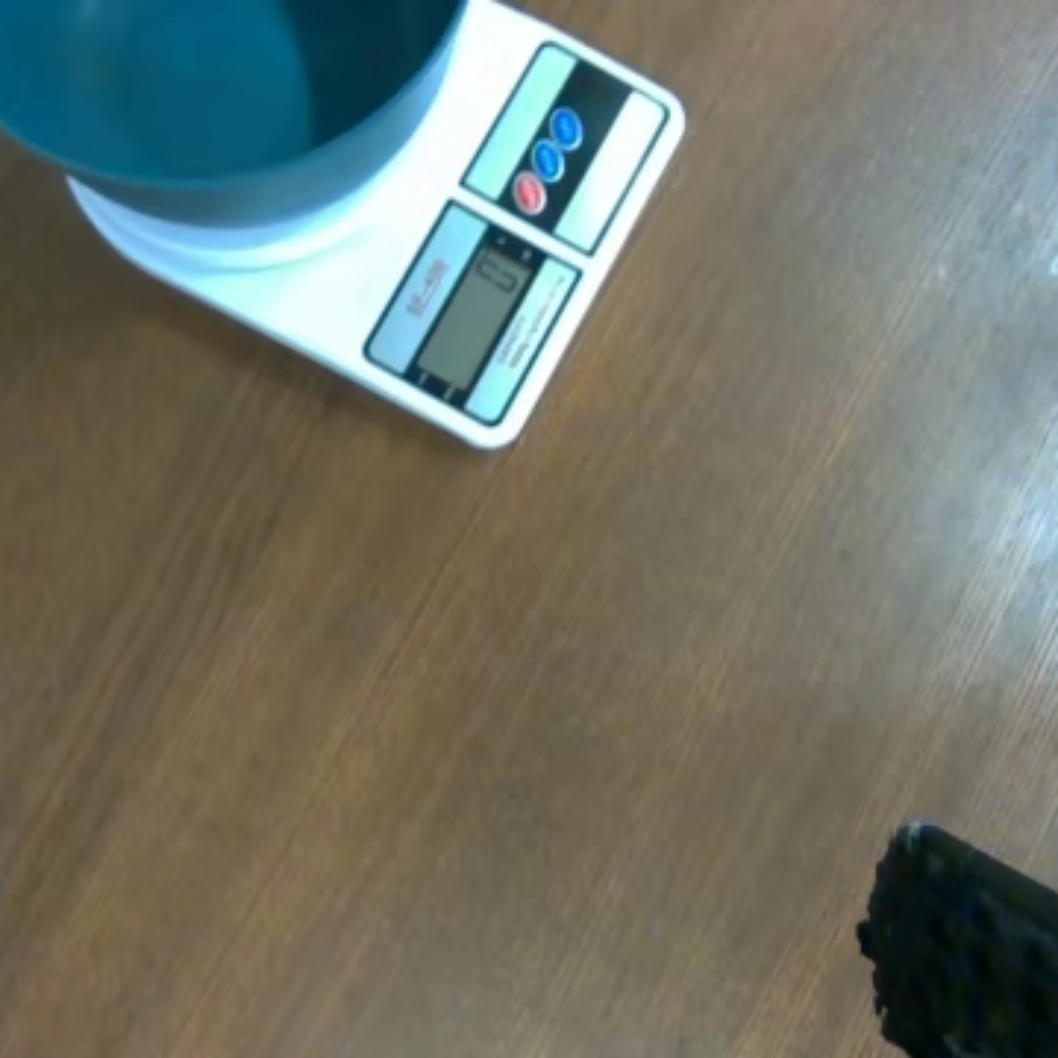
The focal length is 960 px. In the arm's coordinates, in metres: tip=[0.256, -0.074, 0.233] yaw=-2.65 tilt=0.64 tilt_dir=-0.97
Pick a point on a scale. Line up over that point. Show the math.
Scale: at (427, 283)
Where the gripper would land: (498, 749)
Gap right in the image ≈ -0.025 m
Gap up in the image ≈ 0.163 m
Image right, in the arm's axes = (cos(yaw), sin(yaw)) = (cos(-2.65), sin(-2.65)) = (-0.882, -0.472)
Image up, in the arm's axes = (-sin(yaw), cos(yaw)) = (0.472, -0.882)
Move = gap right × image right + gap up × image up = -0.025 × (-0.882, -0.472) + 0.163 × (0.472, -0.882) = (0.099, -0.132) m
Goal = tip + move = (0.256, -0.074) + (0.099, -0.132) = (0.355, -0.206) m
Distance to move = √(0.099² + (-0.132)²) = 0.165 m
Lined up to begin with (within 0.02 m)? 0.165 ≥ 0.02, so no
